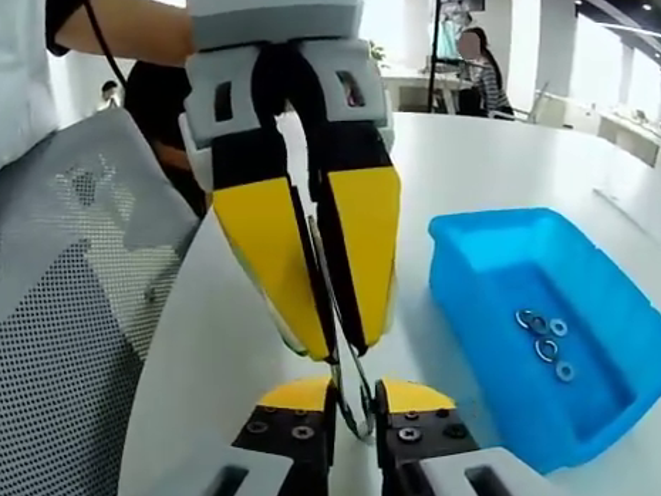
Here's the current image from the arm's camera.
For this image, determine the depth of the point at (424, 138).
0.512 m
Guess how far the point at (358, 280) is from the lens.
0.071 m
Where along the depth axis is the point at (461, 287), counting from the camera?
0.155 m
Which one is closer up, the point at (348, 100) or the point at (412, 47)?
the point at (348, 100)
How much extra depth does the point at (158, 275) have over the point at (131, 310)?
0.042 m
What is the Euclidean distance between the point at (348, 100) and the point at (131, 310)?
0.221 m
